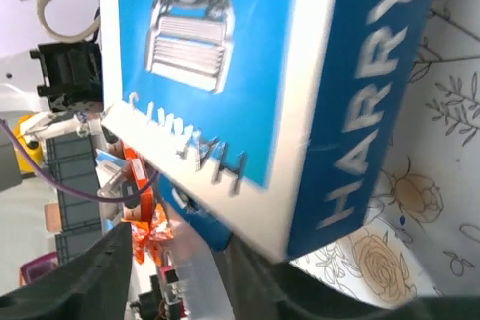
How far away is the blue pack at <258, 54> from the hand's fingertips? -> about 3.2 inches
